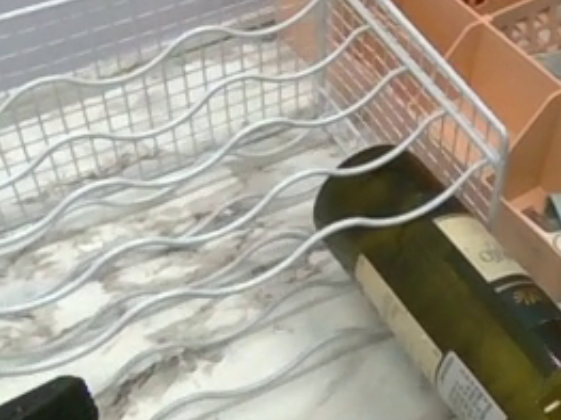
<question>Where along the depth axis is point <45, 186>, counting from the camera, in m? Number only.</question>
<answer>0.638</answer>
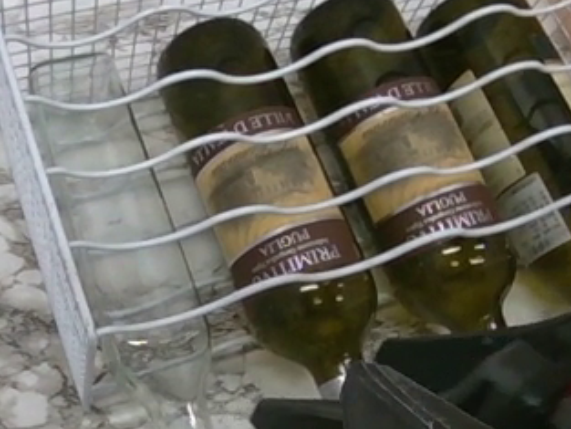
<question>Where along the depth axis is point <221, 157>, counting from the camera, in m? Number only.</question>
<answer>0.451</answer>
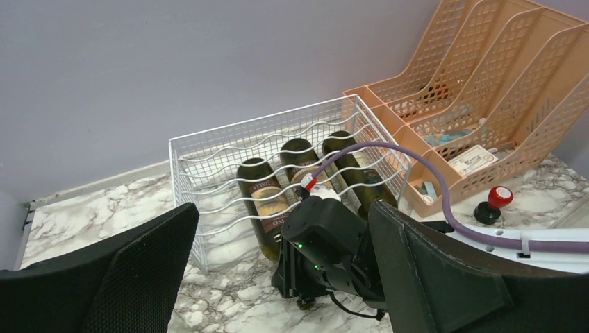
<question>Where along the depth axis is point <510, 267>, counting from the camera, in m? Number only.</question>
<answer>0.071</answer>
